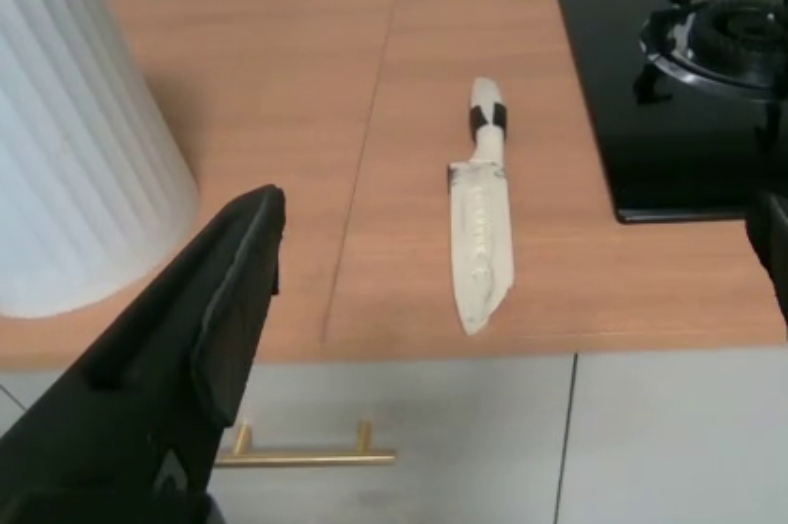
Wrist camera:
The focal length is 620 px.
The breadth of the knife is about 0.040 metres.
The camera sees the knife at a depth of 0.409 metres.
